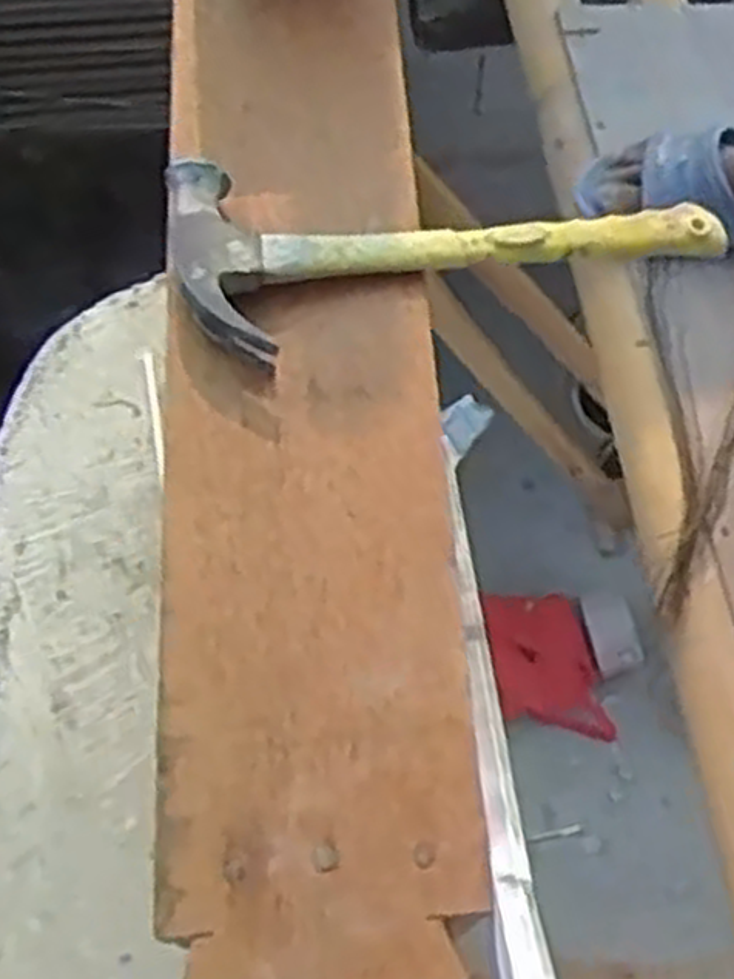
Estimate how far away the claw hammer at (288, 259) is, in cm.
60.4
